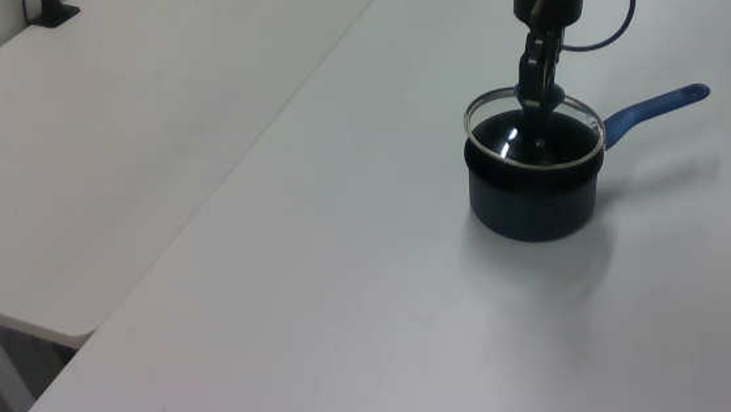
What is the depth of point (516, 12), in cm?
85.1
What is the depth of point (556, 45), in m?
0.86
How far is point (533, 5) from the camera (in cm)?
82.7
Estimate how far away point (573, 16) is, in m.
0.84
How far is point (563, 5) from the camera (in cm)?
82.2
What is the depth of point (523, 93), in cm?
87.0
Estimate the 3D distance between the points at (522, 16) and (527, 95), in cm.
8.6
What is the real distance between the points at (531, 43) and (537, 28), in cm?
1.9
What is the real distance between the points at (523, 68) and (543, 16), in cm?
5.8
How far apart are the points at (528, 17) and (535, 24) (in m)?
0.01
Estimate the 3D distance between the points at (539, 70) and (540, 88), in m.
0.03
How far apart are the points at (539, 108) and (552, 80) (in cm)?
6.3
